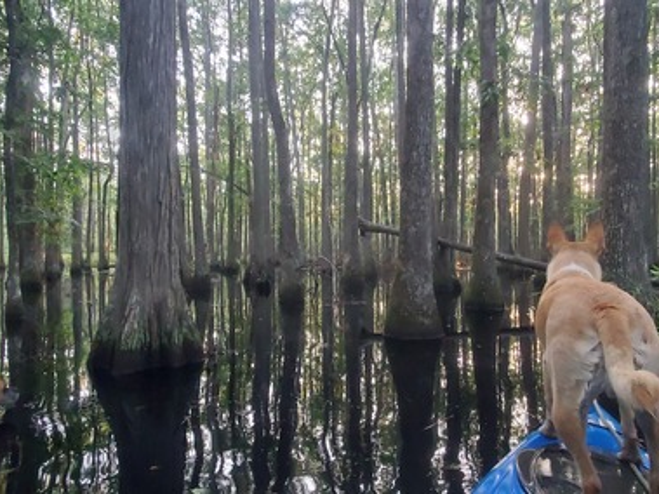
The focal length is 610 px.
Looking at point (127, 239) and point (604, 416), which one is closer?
point (604, 416)

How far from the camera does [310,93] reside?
113 ft

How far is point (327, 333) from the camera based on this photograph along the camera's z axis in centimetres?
1122

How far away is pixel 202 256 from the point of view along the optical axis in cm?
1932

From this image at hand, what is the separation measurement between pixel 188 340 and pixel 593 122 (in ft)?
53.3

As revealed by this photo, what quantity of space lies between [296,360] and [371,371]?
138cm

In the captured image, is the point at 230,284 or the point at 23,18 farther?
the point at 230,284

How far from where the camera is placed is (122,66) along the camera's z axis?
8067 millimetres

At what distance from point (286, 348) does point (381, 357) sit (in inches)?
71.7

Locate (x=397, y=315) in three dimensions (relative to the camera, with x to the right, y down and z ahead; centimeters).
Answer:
(110, 111, 972)

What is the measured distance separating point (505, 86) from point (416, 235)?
4977mm

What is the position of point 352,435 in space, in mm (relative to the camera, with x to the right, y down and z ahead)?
(198, 1638, 5254)

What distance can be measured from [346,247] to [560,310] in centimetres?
1539

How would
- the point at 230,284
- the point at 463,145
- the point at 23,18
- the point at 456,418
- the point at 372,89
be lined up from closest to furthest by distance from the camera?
1. the point at 456,418
2. the point at 23,18
3. the point at 463,145
4. the point at 230,284
5. the point at 372,89

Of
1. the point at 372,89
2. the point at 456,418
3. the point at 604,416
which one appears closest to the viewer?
the point at 604,416

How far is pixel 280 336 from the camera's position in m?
10.9

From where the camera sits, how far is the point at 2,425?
18.6 ft

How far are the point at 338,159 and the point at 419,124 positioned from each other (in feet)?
105

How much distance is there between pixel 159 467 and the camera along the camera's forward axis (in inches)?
183

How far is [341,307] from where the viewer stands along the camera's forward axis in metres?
15.3

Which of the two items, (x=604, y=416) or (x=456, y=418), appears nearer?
(x=604, y=416)

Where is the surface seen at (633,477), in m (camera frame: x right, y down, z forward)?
(1.56, 1.18, 3.06)

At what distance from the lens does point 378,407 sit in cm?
612
